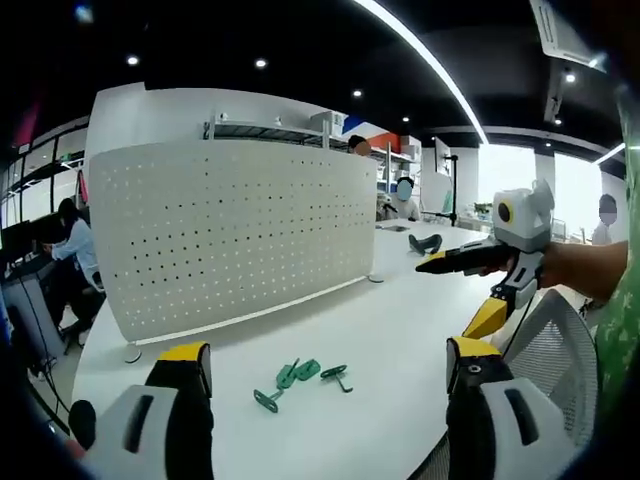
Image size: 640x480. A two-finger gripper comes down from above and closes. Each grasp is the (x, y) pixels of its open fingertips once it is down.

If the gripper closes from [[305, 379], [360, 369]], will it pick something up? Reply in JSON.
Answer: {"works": true}

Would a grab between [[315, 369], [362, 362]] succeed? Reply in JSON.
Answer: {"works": false, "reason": "misses"}

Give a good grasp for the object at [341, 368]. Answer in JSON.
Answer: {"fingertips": [[308, 379], [357, 368]]}

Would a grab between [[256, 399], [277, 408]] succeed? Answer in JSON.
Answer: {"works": false, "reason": "too_narrow"}

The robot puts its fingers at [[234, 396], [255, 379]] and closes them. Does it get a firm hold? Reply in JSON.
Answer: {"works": false, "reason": "misses"}

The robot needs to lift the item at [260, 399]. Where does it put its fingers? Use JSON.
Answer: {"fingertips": [[258, 411], [274, 397]]}

